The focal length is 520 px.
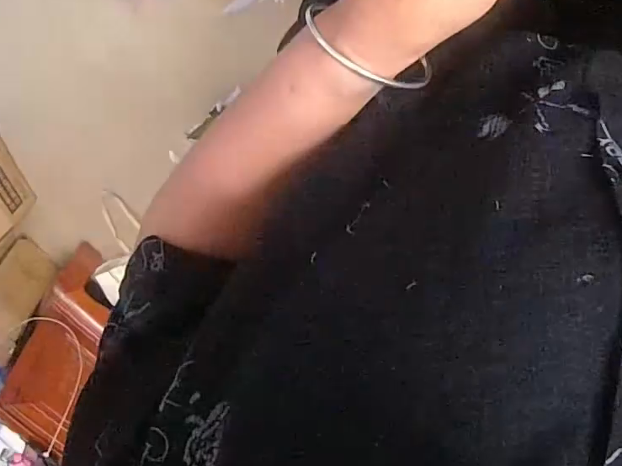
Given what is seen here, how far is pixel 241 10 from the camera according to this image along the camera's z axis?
2.301ft

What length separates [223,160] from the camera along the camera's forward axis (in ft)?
0.850

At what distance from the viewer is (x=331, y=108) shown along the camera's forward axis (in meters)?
0.232

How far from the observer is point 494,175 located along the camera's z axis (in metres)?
0.164

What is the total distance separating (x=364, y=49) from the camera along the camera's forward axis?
0.201 m

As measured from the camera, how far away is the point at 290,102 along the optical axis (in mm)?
232
